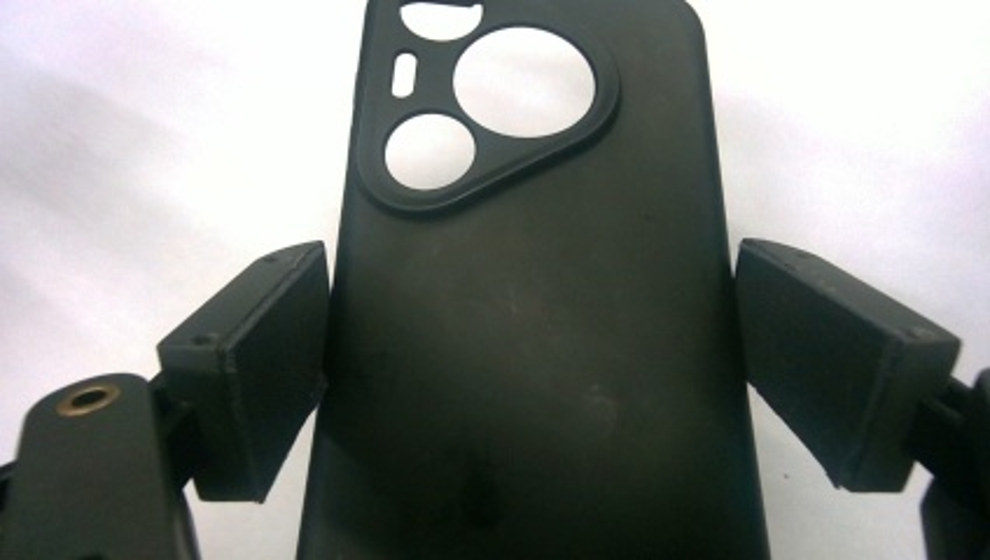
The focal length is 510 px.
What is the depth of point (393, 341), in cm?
8.8
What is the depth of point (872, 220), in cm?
14.4
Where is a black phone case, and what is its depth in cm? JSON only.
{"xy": [533, 432], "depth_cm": 8.4}
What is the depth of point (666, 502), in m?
0.08
